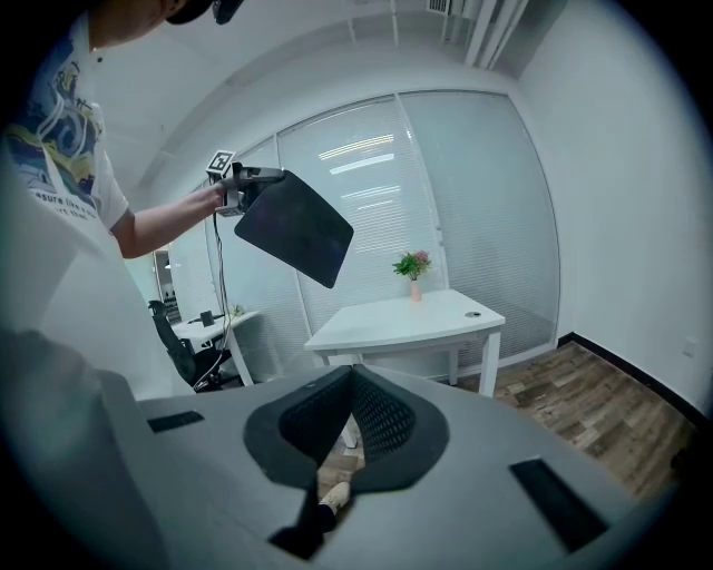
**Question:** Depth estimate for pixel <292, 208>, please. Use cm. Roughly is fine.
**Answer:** 36 centimetres

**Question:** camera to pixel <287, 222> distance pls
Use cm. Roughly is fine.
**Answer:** 35 centimetres

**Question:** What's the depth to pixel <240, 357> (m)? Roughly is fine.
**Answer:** 1.36 metres

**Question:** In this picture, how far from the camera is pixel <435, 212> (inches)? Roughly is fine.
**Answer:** 43 inches

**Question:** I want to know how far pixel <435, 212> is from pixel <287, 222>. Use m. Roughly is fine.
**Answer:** 1.10 metres

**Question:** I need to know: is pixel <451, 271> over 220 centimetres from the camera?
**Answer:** nope

